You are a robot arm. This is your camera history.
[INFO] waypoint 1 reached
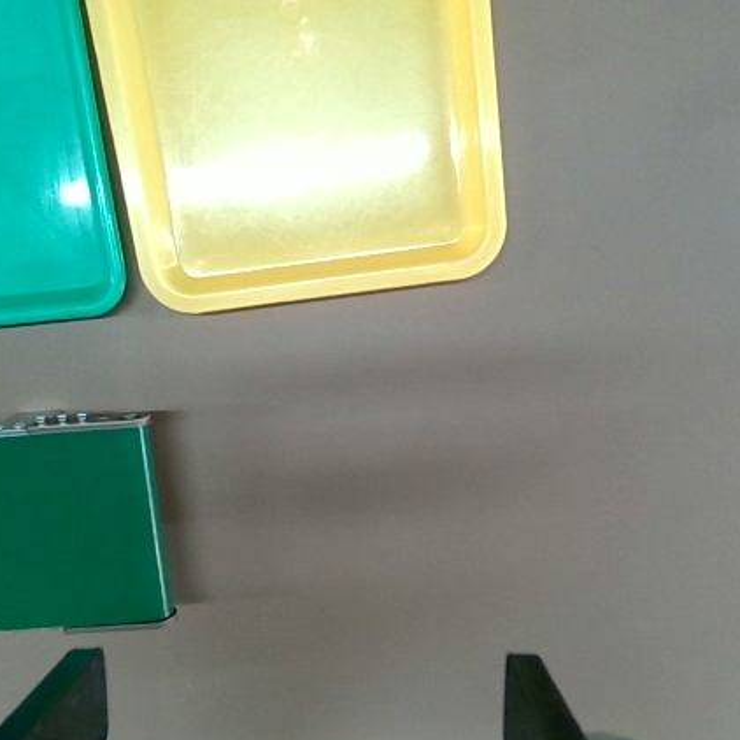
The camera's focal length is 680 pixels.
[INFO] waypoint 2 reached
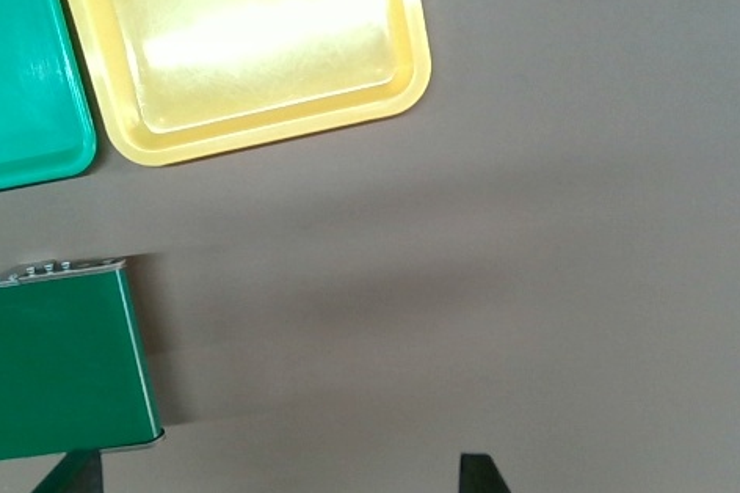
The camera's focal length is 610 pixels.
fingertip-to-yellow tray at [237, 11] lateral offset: Left 6 cm.
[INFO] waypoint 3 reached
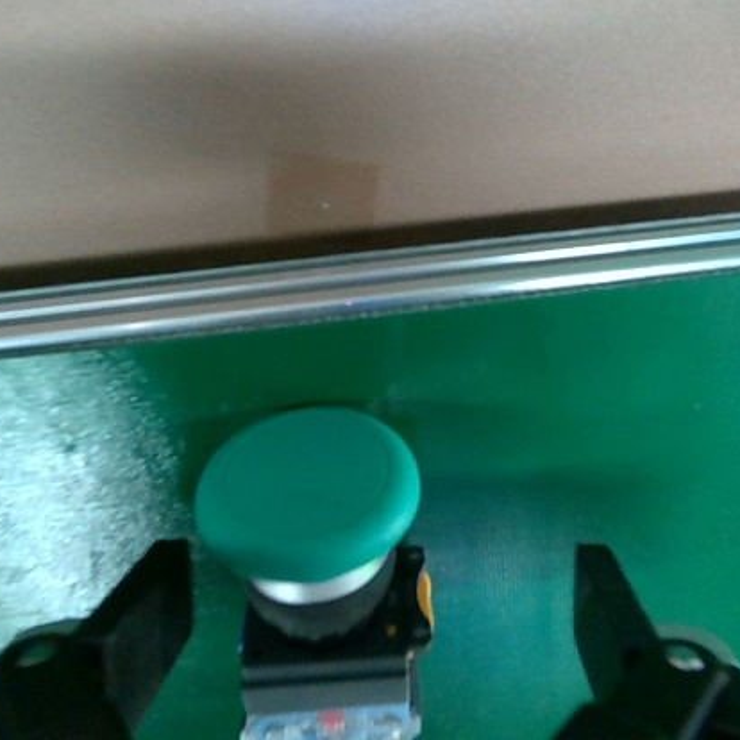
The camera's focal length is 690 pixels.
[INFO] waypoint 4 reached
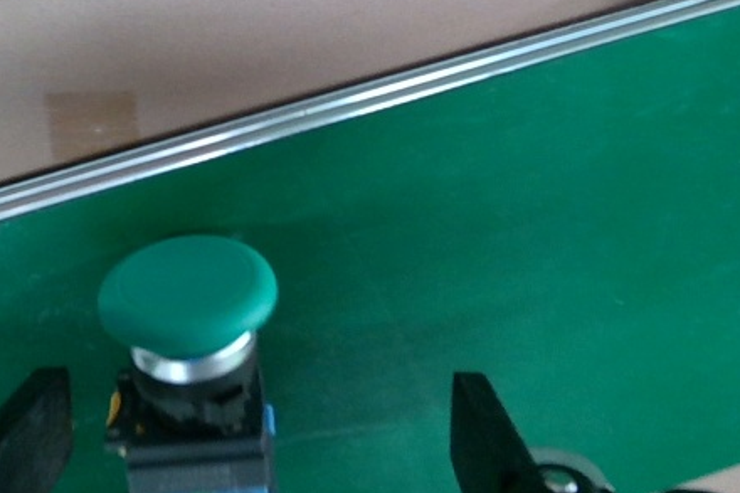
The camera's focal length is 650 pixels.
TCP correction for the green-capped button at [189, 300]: Left 2 cm, up 3 cm.
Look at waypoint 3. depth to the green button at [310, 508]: 12 cm.
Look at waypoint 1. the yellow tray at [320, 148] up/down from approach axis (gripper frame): Up 22 cm.
